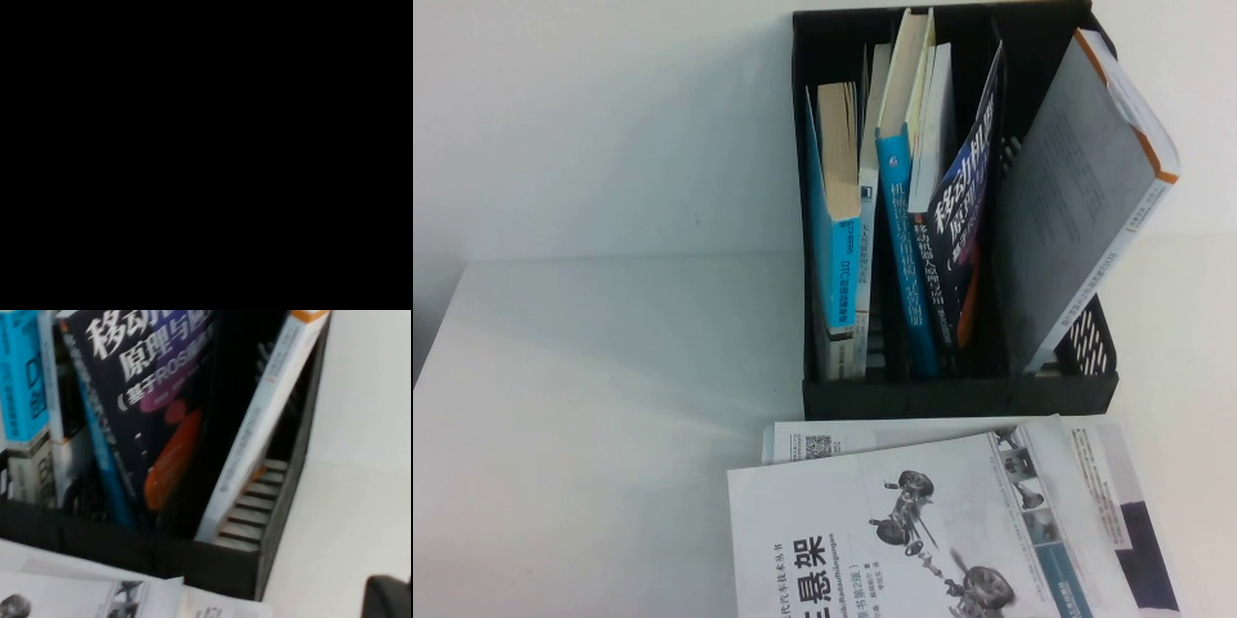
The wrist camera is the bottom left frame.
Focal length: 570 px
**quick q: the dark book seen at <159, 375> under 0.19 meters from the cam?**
No.

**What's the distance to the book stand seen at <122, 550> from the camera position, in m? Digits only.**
0.460

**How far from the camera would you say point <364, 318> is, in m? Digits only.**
0.569

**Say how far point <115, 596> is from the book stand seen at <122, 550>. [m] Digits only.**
0.046

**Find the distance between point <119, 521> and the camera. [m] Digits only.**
0.526

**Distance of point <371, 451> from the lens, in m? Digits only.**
0.657

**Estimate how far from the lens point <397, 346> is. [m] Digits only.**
0.578

